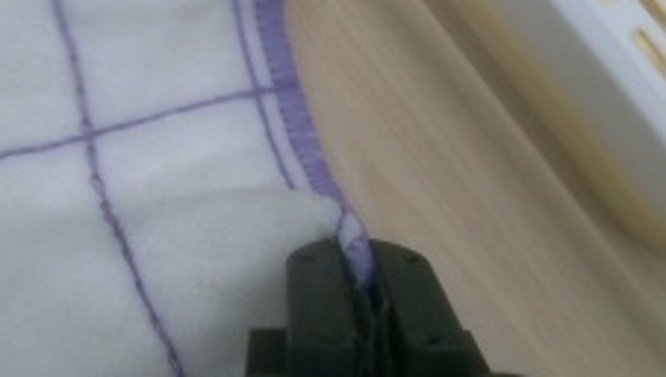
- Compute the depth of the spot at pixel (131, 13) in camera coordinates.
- ~11.8 cm
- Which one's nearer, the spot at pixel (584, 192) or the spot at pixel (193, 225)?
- the spot at pixel (193, 225)
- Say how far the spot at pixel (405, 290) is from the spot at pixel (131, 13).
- ~7.3 cm
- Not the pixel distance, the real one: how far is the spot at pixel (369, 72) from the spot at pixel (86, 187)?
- ~7.5 cm
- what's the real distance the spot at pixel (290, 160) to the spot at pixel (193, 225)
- ~2.4 cm
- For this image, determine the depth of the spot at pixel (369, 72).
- ~15.5 cm
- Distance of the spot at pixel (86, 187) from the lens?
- ~10.4 cm
